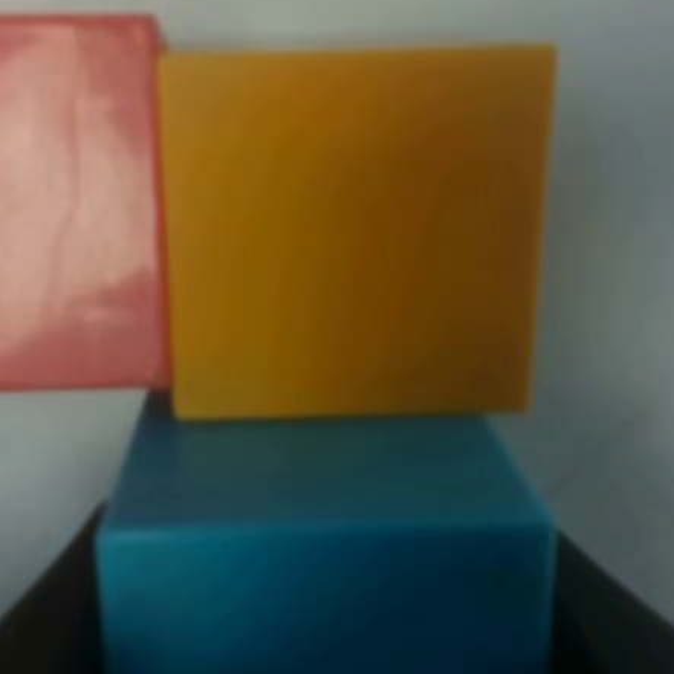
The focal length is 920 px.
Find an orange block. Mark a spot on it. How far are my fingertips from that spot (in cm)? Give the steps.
Where the fingertips would meet: pixel (300, 549), depth ≈ 12.0 cm
Orange block: pixel (353, 196), depth ≈ 10.8 cm
Ahead = object depth - fingertip depth = 10.8 - 12.0 = -1.2 cm
Right of the fingertips ≈ 0.6 cm
Down from the fingertips ≈ -4.4 cm
Distance = sqrt(ahead^2 + right^2 + down^2) = sqrt((-1.2)^2 + 0.6^2 + (-4.4)^2) = 4.6 cm
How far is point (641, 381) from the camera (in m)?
0.143
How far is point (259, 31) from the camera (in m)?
0.135
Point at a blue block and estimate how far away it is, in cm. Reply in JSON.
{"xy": [344, 544], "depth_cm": 9.3}
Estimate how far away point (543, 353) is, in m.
0.142
